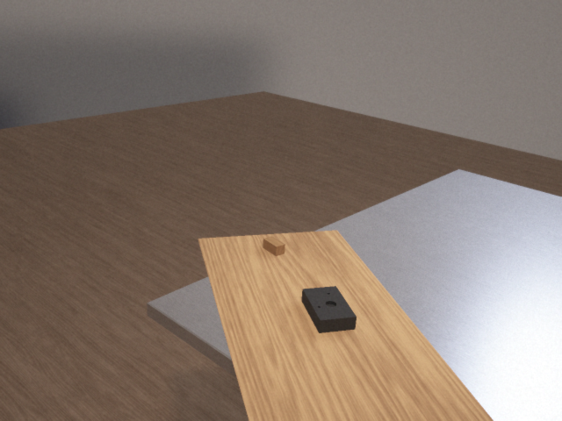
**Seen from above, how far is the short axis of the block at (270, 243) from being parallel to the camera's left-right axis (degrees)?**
39°.

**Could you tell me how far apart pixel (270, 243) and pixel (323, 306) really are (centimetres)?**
26 centimetres.

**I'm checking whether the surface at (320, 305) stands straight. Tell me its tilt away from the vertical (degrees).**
90°.

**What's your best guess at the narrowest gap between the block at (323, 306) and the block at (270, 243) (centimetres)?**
18 centimetres.

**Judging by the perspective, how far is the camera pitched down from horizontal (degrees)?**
22°.

